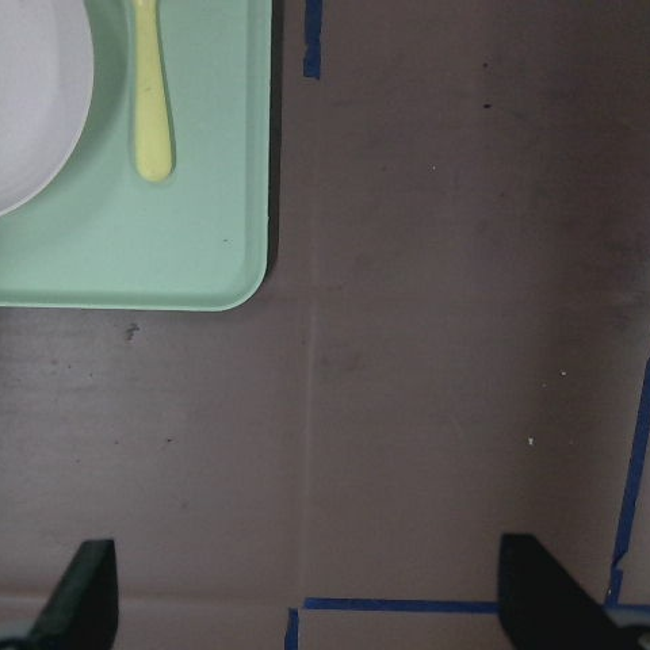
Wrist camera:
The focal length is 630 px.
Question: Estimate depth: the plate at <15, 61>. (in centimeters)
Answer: 37.8cm.

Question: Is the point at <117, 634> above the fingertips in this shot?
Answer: No.

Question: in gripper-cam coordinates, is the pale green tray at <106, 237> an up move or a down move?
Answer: Up.

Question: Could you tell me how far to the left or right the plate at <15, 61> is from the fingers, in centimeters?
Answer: 16.0cm to the left.

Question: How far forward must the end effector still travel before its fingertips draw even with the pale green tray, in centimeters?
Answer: 25.3cm.

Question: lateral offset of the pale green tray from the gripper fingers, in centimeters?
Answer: 11.1cm to the left.

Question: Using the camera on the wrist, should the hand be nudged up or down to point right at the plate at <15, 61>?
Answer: Up.

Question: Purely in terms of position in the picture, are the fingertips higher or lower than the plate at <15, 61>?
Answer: Lower.

